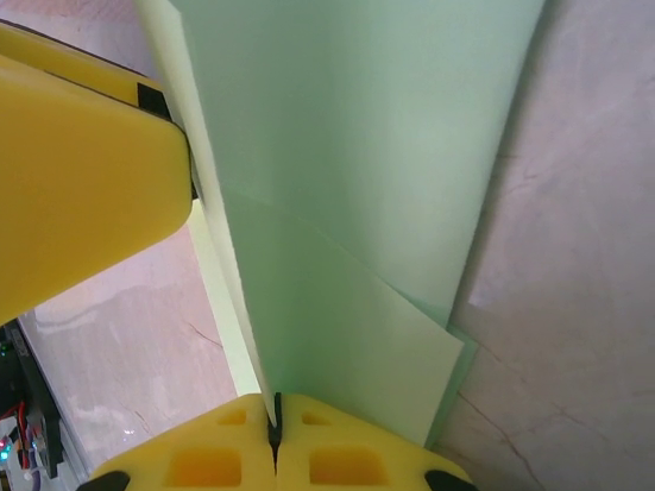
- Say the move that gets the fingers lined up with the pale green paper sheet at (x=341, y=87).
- Right: 10 mm / up: 62 mm.
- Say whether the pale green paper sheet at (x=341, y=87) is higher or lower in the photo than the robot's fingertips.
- Higher.
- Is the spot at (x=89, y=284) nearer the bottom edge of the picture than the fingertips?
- No.
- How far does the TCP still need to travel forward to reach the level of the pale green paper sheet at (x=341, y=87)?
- 9 mm.
